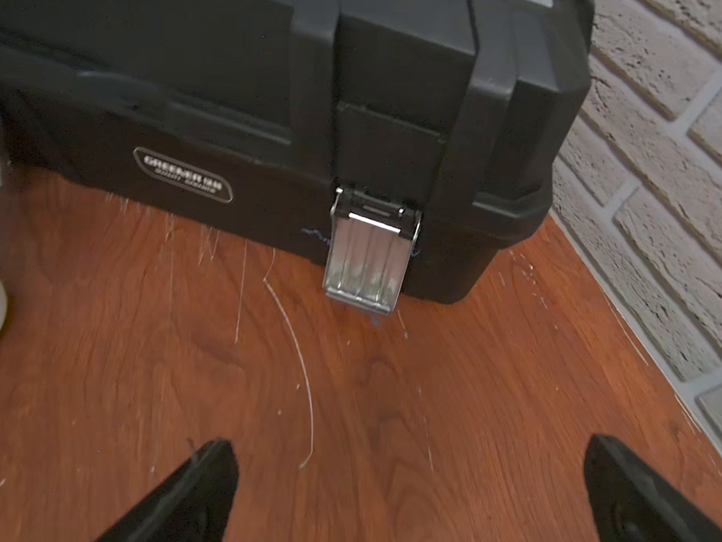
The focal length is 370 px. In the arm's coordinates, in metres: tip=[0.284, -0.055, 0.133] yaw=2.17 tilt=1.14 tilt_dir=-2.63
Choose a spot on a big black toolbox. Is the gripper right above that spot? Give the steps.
Big black toolbox: pixel (270, 78)
Spot straight below the gripper: (370, 513)
Offset right in the image ≈ -0.067 m
Offset up in the image ≈ 0.133 m
Image right, in the arm's axes = (cos(yaw), sin(yaw)) = (cos(2.17), sin(2.17)) = (-0.564, 0.826)
Image up, in the arm's axes = (-sin(yaw), cos(yaw)) = (-0.826, -0.564)
Move = offset right · image right + offset up · image up = -0.067 · (-0.564, 0.826) + 0.133 · (-0.826, -0.564) = (-0.072, -0.130) m
New position = tip + move = (0.284, -0.055) + (-0.072, -0.130) = (0.212, -0.185) m
Length of the move = √((-0.072)² + (-0.130)²) = 0.149 m
Lined up (within 0.02 m)? 0.149 ≥ 0.02, so no
